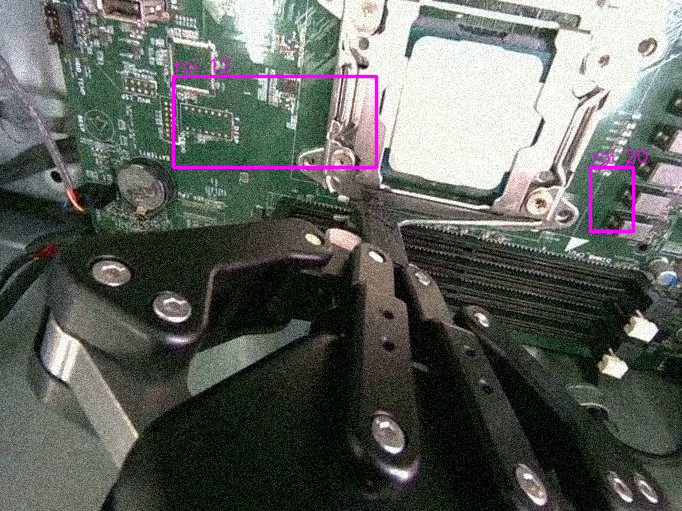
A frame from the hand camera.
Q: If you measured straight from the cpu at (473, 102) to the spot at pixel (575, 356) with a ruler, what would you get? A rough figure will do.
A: 13 centimeters.
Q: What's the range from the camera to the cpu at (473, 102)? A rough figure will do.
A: 13 centimeters.
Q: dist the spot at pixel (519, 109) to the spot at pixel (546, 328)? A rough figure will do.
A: 9 centimeters.
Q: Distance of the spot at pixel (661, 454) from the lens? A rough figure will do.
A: 15 centimeters.
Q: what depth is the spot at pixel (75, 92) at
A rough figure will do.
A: 16 centimeters.
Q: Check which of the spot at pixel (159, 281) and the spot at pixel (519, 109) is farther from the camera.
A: The spot at pixel (519, 109).
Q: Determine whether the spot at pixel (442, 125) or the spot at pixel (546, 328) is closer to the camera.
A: The spot at pixel (442, 125).
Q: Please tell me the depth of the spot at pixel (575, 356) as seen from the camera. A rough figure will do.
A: 19 centimeters.
